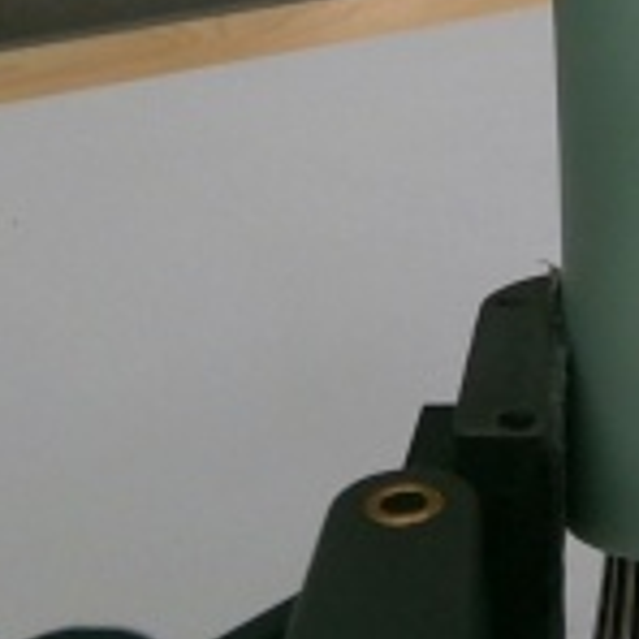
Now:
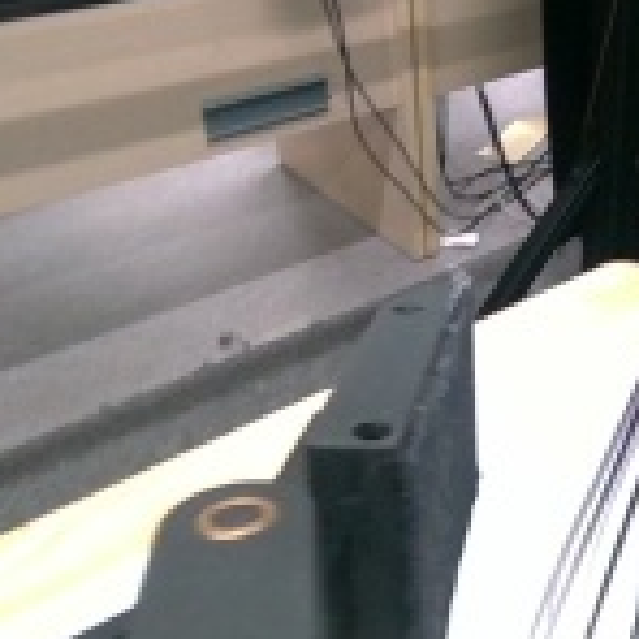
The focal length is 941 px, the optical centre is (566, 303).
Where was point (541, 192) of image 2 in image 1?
out of view
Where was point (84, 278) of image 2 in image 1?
out of view
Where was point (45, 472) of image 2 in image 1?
hidden
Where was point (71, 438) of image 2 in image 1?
hidden
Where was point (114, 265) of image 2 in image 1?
out of view
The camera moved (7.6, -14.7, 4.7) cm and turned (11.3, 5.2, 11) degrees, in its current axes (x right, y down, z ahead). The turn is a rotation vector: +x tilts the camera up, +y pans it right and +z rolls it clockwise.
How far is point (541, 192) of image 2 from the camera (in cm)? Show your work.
Match in image 1: out of view, so can't triangulate
Depth: about 200.8 cm
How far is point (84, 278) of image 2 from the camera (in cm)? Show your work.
Match in image 1: out of view, so can't triangulate
Depth: about 174.5 cm
